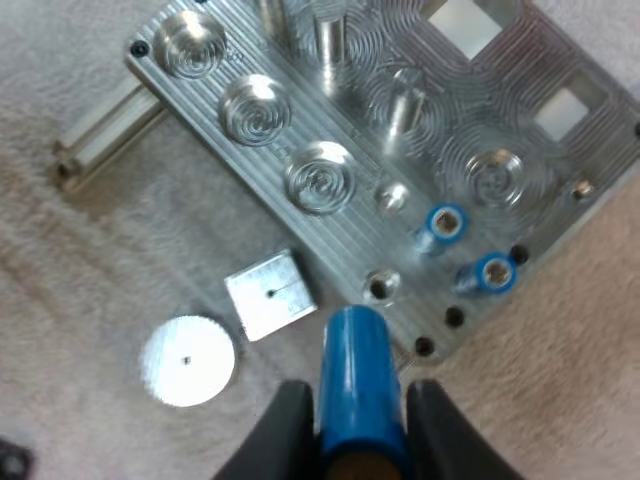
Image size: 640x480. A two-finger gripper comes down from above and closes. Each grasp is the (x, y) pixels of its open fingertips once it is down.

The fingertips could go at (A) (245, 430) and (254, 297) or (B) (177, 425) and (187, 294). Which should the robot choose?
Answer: B

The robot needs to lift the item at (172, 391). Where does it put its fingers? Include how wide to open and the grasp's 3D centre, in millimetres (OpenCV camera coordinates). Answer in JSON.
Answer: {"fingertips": [[188, 299], [204, 420]], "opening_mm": 71, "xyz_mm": [-78, 65, 361]}

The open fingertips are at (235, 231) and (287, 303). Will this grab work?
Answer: No

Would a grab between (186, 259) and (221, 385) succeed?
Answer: No

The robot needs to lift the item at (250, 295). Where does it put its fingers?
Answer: [[250, 237], [292, 359]]

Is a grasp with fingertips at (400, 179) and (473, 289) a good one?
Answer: No

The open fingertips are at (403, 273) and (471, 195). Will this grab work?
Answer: Yes

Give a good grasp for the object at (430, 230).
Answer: [[395, 284], [476, 183]]

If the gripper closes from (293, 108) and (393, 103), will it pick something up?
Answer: No

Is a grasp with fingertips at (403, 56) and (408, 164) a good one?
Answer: Yes

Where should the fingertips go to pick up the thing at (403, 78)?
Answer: [[369, 100], [438, 119]]

